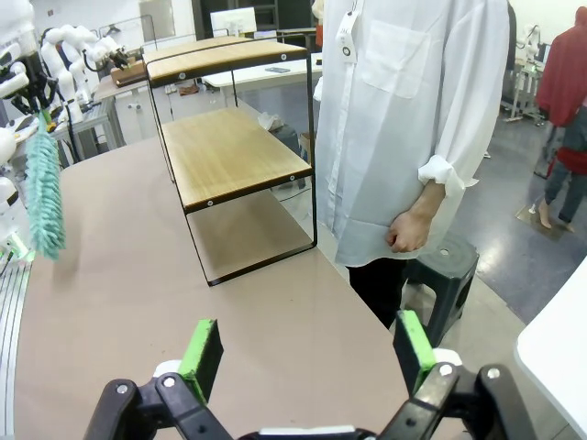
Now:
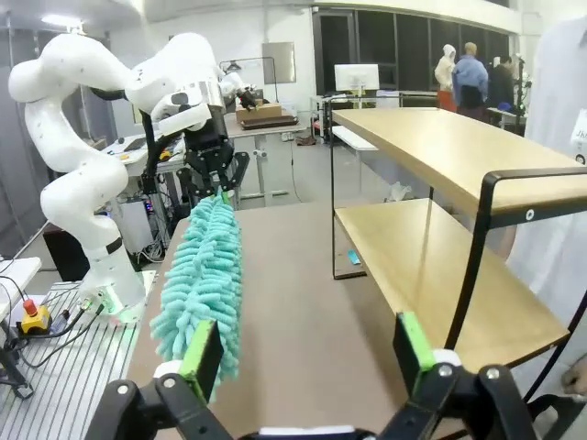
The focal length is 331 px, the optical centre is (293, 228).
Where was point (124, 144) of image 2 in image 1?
[15, 125]
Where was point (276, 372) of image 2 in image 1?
[126, 249]
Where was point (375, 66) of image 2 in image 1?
[251, 9]
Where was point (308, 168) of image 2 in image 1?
[191, 115]
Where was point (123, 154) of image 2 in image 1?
[15, 134]
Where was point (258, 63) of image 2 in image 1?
[136, 23]
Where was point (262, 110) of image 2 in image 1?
[134, 67]
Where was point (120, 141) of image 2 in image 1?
[11, 123]
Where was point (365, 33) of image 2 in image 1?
out of view
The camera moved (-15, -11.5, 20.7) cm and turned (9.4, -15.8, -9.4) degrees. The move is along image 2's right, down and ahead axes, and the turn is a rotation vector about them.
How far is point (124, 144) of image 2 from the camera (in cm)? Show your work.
In image 1: (15, 125)
Lens distortion: too large to triangulate
Depth by eye: about 262.5 cm
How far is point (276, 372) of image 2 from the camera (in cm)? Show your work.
In image 1: (126, 249)
Lens distortion: too large to triangulate
Depth by eye: about 48.0 cm
